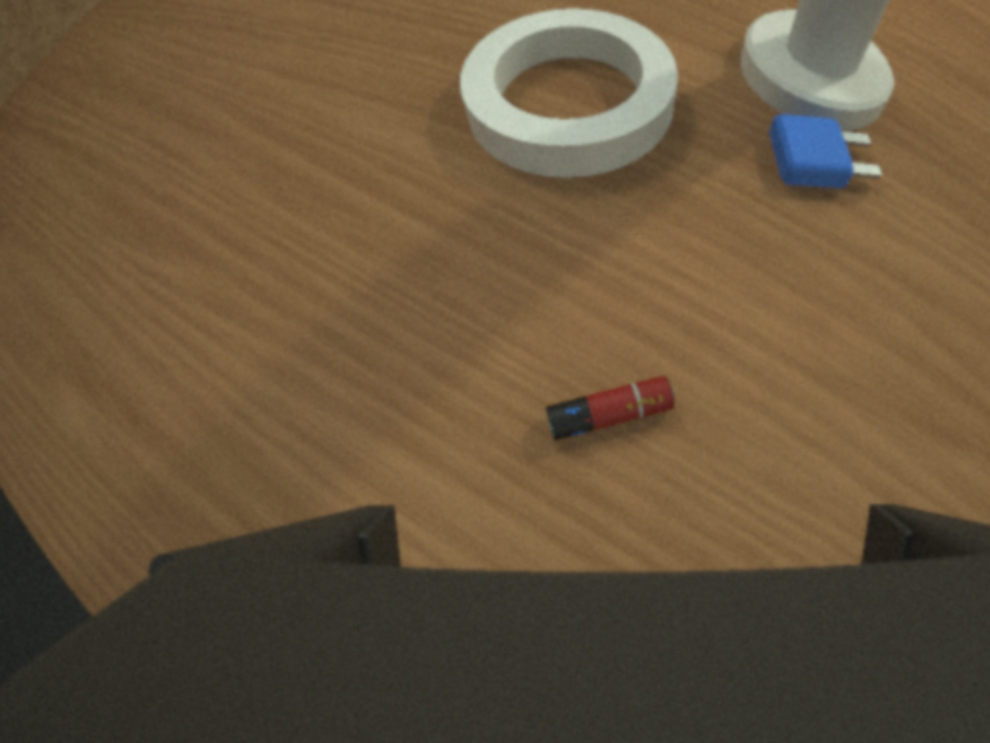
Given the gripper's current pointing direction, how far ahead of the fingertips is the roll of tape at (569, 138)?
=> Around 16.2 cm to go.
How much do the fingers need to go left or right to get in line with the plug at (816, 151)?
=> Probably 10.1 cm right.
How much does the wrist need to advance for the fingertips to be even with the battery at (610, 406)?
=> 11.3 cm forward.
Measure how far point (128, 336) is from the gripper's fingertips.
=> 30.5 cm.
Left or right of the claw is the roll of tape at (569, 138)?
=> Left, as far as I can tell.
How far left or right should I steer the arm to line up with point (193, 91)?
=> Just about 28.5 cm left.
